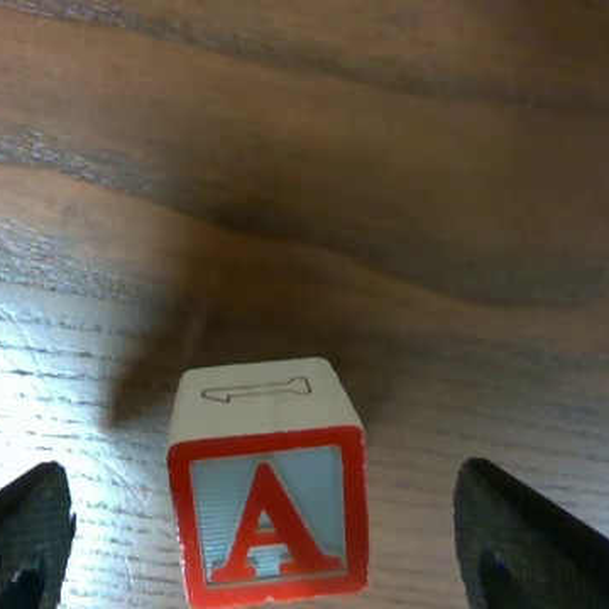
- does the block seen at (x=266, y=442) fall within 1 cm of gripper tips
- No
